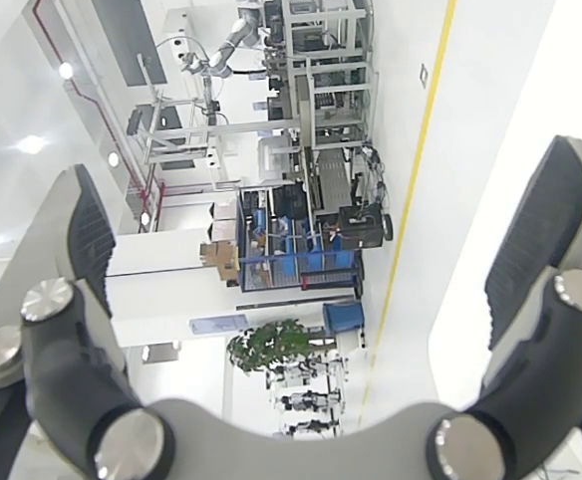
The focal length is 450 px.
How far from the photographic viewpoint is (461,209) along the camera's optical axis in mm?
2386

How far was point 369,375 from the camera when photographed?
6220mm

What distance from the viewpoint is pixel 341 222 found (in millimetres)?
4340

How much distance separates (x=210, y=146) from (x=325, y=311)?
8.820 feet

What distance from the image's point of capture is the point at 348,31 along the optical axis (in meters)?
3.881

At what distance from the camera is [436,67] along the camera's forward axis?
2.373 metres

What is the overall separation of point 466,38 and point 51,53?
510.9cm

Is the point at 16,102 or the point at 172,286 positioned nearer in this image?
the point at 16,102

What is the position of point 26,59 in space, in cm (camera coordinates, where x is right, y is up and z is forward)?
(-302.7, 207.2, 480.7)

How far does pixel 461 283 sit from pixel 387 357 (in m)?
4.603

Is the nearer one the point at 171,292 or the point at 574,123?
the point at 574,123

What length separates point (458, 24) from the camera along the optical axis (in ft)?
6.535

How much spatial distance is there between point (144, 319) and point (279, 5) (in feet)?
13.736

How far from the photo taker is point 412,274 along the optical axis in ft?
12.094

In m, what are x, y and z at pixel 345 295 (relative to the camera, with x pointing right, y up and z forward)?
(0.737, -0.657, 6.230)

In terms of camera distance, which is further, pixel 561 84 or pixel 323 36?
pixel 323 36

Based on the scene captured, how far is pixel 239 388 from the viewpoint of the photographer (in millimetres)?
7318

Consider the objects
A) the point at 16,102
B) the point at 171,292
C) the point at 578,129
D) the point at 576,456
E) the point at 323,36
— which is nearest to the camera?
the point at 578,129

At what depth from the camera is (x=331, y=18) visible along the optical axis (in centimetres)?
367.8

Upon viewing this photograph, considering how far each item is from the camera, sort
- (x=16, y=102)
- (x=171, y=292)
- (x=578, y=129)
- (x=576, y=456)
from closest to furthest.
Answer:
(x=578, y=129) → (x=576, y=456) → (x=16, y=102) → (x=171, y=292)

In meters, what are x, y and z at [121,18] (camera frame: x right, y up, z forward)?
(-2.141, 2.777, 5.132)

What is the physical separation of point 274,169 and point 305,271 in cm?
160.8

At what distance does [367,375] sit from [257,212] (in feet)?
8.596
